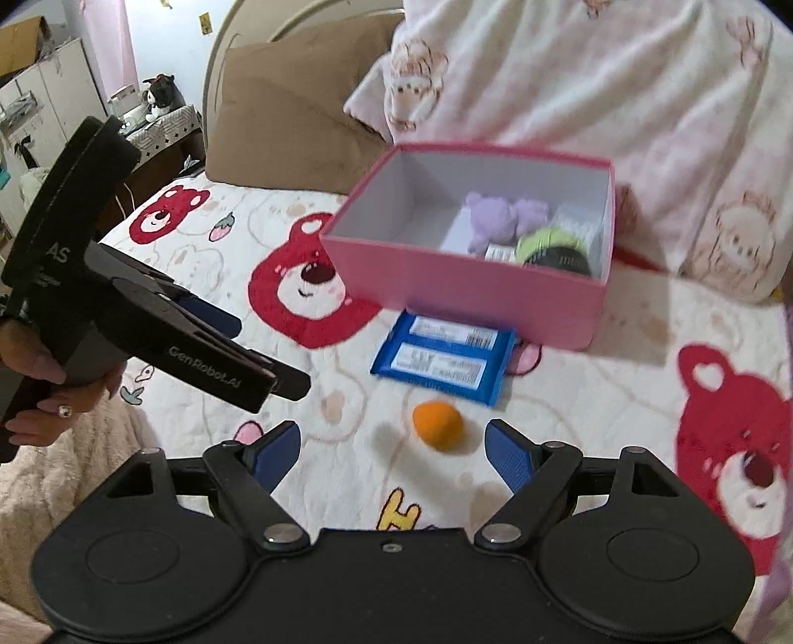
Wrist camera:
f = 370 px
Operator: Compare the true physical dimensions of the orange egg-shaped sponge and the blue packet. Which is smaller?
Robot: orange egg-shaped sponge
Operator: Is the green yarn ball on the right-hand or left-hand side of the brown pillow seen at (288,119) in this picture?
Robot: right
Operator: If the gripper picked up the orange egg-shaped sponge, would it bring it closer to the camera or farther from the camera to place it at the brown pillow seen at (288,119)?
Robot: farther
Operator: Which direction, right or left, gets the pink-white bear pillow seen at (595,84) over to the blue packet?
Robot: left
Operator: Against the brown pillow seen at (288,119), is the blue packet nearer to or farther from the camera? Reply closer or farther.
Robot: closer
